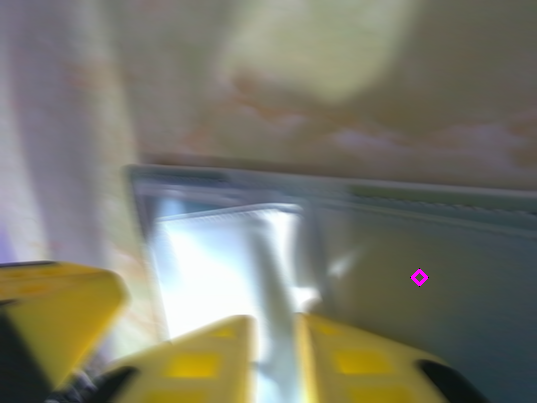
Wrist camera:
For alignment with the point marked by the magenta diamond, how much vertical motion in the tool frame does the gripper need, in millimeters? Moving 28 mm up aligns it.
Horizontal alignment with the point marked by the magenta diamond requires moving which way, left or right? I'm going with right.
